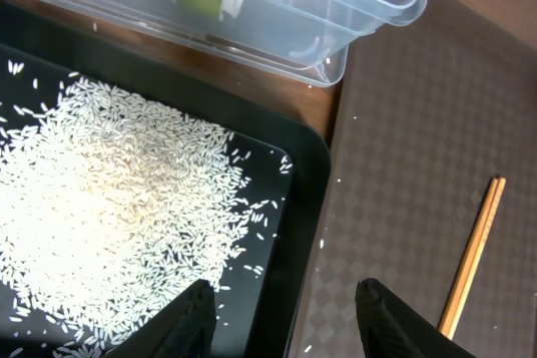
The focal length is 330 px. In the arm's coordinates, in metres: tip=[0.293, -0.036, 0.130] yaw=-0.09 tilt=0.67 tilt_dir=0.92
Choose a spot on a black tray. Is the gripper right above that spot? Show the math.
Black tray: at (58, 49)
Spot straight below the gripper: (201, 248)
Gap right in the picture: about -0.089 m
Gap up in the picture: about 0.118 m
Picture right, in the arm's axes = (cos(yaw), sin(yaw)) = (cos(-0.09), sin(-0.09)) = (0.996, -0.090)
Picture up, in the arm's axes = (-sin(yaw), cos(yaw)) = (0.090, 0.996)
Move = gap right * picture right + gap up * picture up = -0.089 * (0.996, -0.090) + 0.118 * (0.090, 0.996) = (-0.078, 0.126) m
Goal = tip + move = (0.293, -0.036) + (-0.078, 0.126) = (0.215, 0.090) m
Length of the move = sqrt((-0.078)^2 + 0.126^2) = 0.148 m
Lined up (within 0.02 m)? 0.148 >= 0.02, so no
